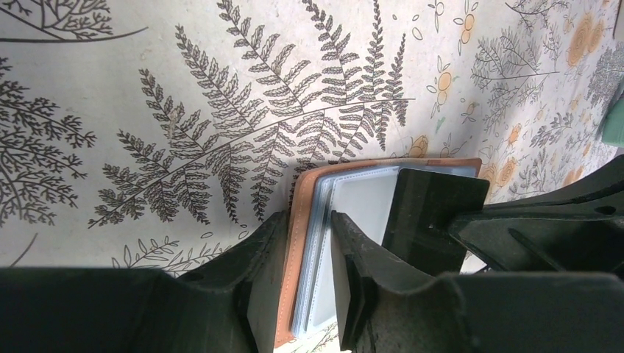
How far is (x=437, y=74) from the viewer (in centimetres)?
18.6

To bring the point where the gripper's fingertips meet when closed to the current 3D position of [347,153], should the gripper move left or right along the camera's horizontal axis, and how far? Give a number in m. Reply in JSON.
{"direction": "right", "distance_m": 0.020}

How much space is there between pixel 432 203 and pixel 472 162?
6.1 cm

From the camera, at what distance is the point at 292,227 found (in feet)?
0.486

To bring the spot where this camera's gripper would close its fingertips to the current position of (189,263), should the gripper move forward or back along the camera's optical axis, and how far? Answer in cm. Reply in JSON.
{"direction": "back", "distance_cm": 1.8}

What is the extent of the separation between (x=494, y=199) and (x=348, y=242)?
0.842 feet

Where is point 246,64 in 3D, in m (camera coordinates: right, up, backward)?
(-0.025, 0.043, -0.117)

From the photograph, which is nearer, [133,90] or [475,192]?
[133,90]

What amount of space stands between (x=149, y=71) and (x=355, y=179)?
10.0 cm

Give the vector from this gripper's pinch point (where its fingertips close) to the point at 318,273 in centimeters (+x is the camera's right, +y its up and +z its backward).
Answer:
(0.5, -3.0, -1.5)

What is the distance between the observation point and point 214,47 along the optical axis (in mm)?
109

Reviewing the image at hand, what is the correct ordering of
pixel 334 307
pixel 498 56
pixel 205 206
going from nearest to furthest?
1. pixel 205 206
2. pixel 334 307
3. pixel 498 56

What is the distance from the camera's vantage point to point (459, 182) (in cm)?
18.2

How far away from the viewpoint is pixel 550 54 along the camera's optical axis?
0.269 metres

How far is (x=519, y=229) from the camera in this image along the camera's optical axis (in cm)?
18.0

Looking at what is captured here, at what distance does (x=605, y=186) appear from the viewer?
0.593 feet

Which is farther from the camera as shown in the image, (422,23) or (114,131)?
(422,23)

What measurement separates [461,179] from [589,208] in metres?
0.069

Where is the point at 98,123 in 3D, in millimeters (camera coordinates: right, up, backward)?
(-66, 17, -96)

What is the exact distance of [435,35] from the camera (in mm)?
174

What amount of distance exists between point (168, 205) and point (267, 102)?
0.181ft

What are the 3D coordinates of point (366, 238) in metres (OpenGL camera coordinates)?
(0.018, -0.020, -0.106)

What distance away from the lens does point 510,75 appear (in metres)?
0.239

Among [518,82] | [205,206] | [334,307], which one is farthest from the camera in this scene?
[518,82]

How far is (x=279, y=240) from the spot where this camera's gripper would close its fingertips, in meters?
0.034

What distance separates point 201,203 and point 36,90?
0.199ft
